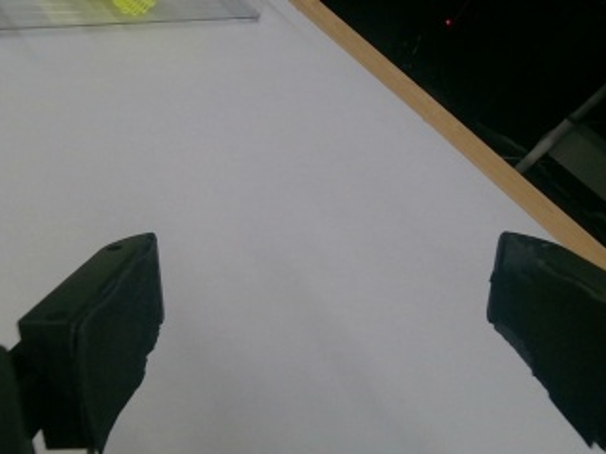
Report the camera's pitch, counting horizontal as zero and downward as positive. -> 46 deg
